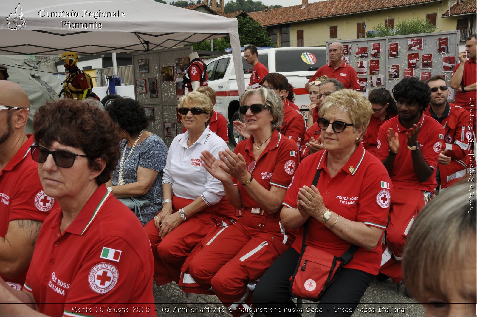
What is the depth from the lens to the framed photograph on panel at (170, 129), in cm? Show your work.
Edge pixels: (170, 122), (170, 137)
Real span across the view ≈ 31.4 cm
Span in pixels = 137 - 122 = 15 px
Focal length ≈ 370 px
Distance = focal length · real span / span in pixels = 370 · 31.4 / 15 = 774.5 cm
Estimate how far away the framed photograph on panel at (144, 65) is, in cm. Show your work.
Edge pixels: (143, 58), (143, 73)
Real span across the view ≈ 33.9 cm
Span in pixels = 73 - 58 = 15 px
Distance = focal length · real span / span in pixels = 370 · 33.9 / 15 = 836.2 cm
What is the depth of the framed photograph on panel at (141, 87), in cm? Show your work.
Edge pixels: (141, 79), (141, 93)
Real span across the view ≈ 33.7 cm
Span in pixels = 93 - 79 = 14 px
Distance = focal length · real span / span in pixels = 370 · 33.7 / 14 = 890.6 cm
